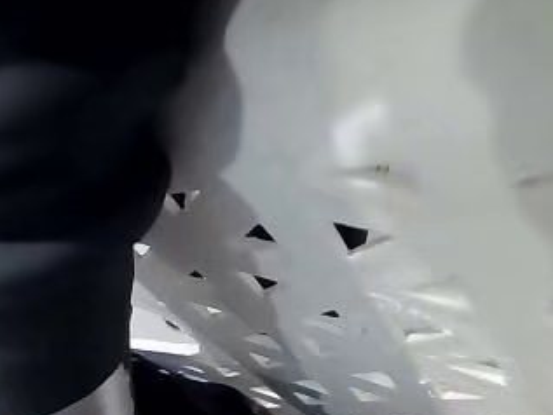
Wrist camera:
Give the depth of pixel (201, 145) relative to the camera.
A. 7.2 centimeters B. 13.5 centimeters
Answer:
A
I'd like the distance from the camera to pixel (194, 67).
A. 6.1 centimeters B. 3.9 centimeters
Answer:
A
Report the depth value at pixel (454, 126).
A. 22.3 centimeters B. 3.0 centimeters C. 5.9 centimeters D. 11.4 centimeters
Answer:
C
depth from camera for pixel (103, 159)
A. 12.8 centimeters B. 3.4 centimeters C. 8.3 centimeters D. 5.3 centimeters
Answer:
D
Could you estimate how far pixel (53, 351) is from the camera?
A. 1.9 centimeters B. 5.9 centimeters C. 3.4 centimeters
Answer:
B
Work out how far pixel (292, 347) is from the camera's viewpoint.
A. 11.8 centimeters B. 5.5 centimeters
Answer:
A
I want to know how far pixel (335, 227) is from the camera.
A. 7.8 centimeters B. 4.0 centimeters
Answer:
A
